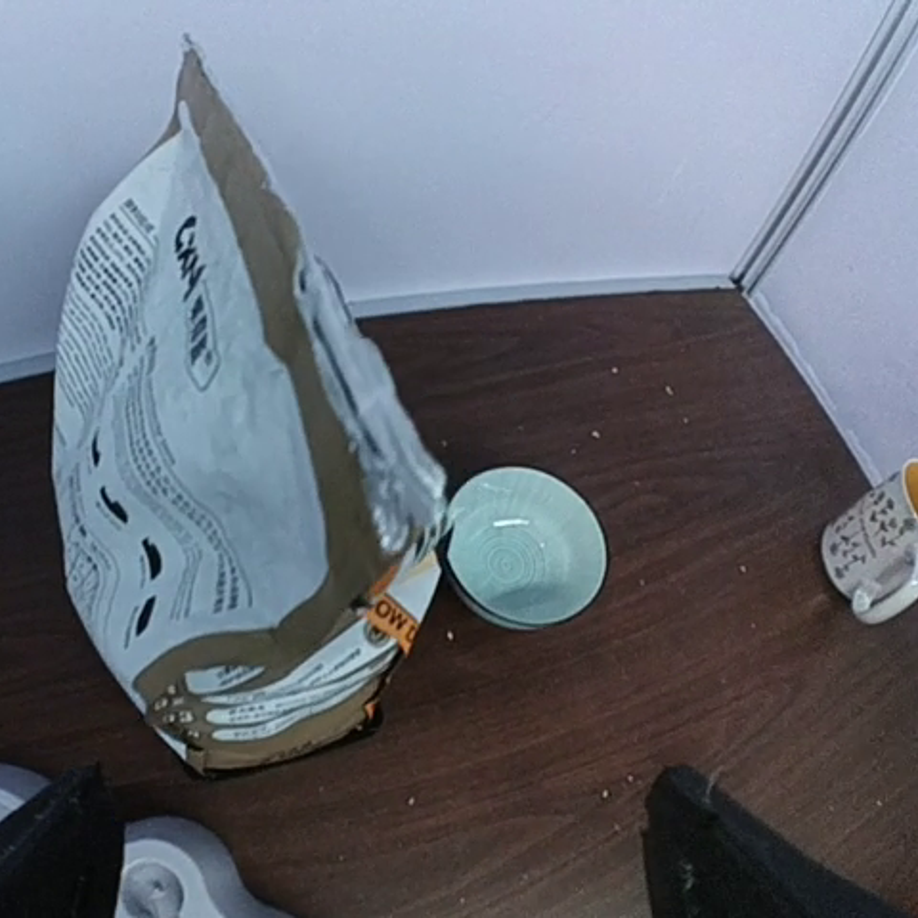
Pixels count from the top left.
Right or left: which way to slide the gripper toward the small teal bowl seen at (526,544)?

Right

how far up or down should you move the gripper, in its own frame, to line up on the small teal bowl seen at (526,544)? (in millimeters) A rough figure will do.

Down by 132mm

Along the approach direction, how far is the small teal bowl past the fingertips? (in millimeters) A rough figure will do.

313mm

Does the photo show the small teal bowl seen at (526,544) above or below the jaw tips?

Above

